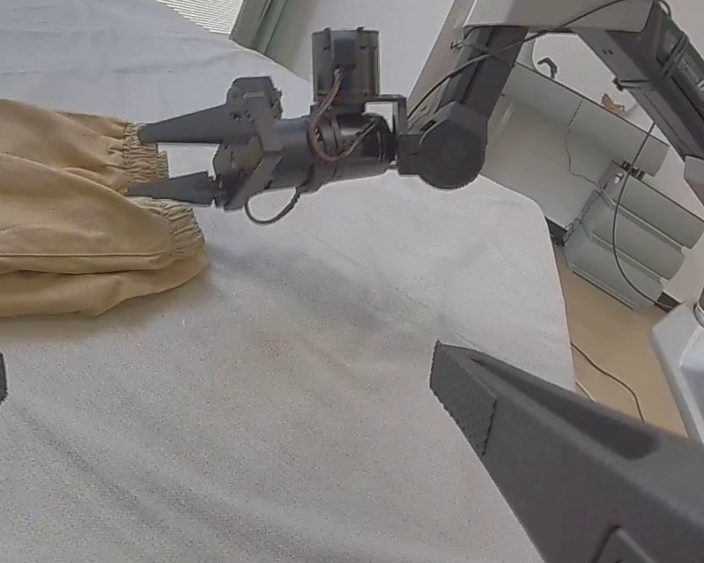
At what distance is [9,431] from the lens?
19.2 cm

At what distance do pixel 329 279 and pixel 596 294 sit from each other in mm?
2275

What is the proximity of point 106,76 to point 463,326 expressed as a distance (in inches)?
23.22

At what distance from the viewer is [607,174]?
241.5cm

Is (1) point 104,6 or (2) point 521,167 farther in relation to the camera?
(2) point 521,167

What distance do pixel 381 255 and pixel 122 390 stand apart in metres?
0.352

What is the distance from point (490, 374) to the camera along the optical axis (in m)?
0.097

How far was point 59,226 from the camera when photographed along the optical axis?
0.839 ft

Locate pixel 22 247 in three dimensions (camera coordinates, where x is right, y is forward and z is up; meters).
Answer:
(-0.193, 0.228, 0.009)

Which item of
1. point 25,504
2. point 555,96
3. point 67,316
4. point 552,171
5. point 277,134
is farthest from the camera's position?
point 552,171

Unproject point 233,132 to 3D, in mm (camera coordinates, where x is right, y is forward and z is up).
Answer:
(-78, 290, 99)

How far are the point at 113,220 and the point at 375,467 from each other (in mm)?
244

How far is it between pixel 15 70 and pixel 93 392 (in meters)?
0.478

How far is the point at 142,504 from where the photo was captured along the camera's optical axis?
0.701 feet

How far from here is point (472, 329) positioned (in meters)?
0.521

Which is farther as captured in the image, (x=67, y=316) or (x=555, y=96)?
(x=555, y=96)

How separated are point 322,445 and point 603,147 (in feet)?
7.861

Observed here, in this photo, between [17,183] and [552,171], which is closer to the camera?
[17,183]

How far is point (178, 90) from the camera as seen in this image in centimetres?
66.1

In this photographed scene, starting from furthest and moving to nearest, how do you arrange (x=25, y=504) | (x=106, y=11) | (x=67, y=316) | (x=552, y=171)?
(x=552, y=171) → (x=106, y=11) → (x=67, y=316) → (x=25, y=504)

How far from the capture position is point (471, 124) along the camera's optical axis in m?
0.346

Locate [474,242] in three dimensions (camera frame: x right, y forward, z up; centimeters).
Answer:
(19.1, 73.7, 5.4)

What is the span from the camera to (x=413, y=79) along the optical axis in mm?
1931
